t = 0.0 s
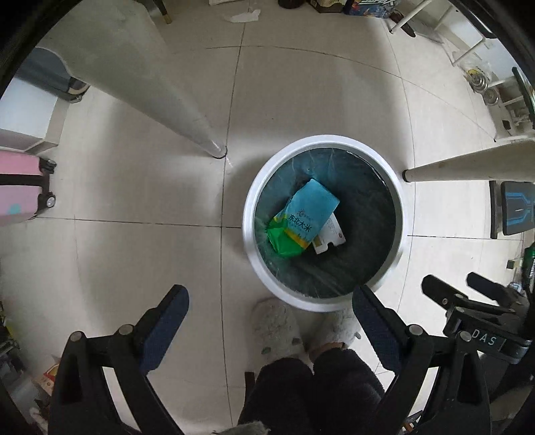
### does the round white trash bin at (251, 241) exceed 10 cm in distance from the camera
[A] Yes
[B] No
A

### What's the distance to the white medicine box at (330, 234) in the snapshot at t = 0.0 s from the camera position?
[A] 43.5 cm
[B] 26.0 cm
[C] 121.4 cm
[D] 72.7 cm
A

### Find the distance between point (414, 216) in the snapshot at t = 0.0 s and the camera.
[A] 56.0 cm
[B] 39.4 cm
A

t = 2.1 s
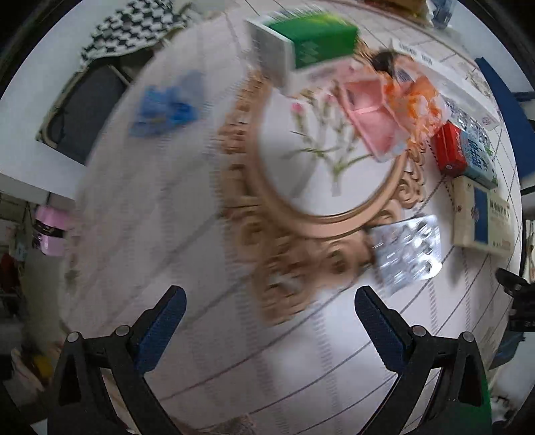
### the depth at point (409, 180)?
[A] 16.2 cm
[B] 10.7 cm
A

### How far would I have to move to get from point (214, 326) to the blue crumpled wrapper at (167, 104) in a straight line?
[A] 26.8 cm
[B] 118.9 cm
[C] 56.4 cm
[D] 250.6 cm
A

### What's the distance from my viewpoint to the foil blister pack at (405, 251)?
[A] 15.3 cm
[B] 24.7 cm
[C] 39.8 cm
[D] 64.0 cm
A

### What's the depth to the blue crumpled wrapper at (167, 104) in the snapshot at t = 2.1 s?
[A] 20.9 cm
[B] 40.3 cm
A

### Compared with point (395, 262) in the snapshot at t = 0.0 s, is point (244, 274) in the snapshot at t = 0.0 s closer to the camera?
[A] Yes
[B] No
B

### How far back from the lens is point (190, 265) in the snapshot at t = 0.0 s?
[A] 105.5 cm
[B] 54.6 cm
B

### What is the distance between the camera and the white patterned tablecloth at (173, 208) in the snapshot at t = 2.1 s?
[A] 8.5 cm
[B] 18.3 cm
B

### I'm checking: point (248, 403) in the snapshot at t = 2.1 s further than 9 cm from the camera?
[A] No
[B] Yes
B

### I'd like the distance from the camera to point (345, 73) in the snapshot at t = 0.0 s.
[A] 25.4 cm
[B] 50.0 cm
B

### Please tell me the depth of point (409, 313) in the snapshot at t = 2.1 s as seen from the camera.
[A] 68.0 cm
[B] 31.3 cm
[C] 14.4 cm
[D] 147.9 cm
C

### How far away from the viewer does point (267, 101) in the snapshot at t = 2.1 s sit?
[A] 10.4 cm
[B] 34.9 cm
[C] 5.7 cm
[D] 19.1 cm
D

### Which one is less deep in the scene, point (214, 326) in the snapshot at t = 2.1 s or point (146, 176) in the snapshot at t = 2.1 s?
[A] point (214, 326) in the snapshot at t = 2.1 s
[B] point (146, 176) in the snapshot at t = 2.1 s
A

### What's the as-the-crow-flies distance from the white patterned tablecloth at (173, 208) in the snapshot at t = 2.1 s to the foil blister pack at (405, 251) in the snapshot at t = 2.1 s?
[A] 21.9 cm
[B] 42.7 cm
A

